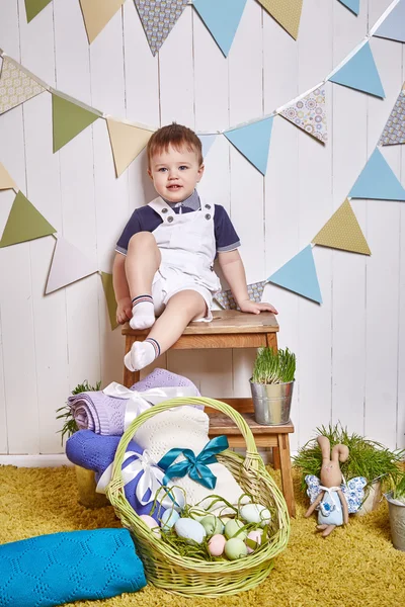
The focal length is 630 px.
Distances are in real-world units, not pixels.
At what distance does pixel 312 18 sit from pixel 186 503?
5.05 feet

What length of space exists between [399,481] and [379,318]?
638 mm

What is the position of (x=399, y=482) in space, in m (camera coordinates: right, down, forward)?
(0.51, 0.46, 1.63)

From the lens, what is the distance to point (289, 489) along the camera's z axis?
1.74m

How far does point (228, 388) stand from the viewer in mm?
2176

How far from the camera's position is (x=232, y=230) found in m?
2.06

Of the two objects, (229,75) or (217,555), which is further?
(229,75)

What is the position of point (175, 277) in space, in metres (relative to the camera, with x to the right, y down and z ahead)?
(-0.08, -0.08, 1.97)

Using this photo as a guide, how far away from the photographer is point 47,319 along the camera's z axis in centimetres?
219

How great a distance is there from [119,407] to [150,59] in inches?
45.6

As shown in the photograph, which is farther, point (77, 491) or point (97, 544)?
point (77, 491)

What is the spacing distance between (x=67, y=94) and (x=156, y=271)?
0.68m

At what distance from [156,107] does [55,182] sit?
420 millimetres

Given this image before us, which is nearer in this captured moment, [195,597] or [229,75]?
[195,597]

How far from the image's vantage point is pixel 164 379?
1684 millimetres

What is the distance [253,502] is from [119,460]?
337mm

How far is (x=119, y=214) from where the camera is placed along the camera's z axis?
6.99 ft

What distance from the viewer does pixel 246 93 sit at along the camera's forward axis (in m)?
2.07

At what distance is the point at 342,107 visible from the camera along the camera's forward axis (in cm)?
207

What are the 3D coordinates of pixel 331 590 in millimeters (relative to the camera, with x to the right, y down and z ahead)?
(276, 614, 1357)

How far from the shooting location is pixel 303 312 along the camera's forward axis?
7.04ft
